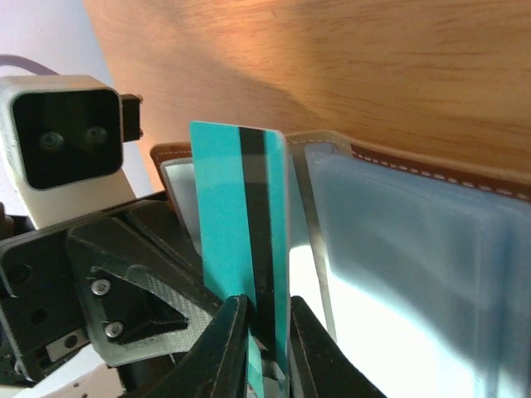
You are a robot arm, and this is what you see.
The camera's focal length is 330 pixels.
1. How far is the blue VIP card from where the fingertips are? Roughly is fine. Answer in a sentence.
The blue VIP card lies roughly 4 centimeters from the fingertips.
